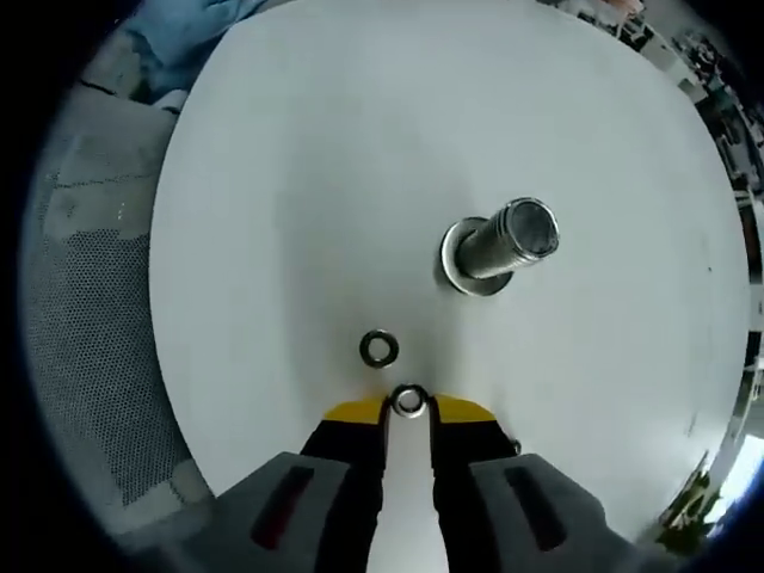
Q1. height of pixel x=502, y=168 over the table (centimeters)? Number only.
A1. 0.0

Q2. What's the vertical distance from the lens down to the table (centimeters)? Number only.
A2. 12.4

